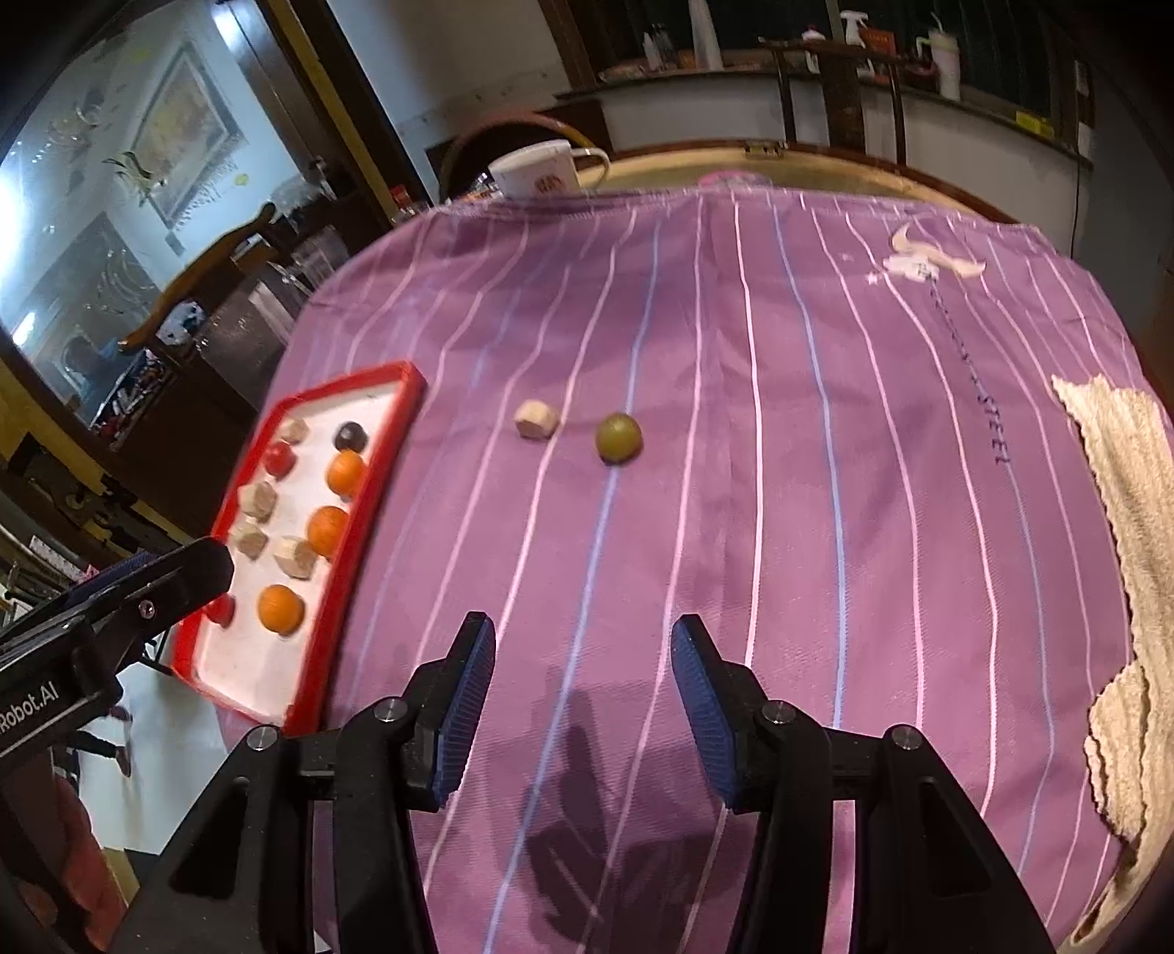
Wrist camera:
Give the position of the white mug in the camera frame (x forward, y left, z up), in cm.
(40.0, 4.6, 37.4)
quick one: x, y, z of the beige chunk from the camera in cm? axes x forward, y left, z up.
(27.4, 2.6, 5.3)
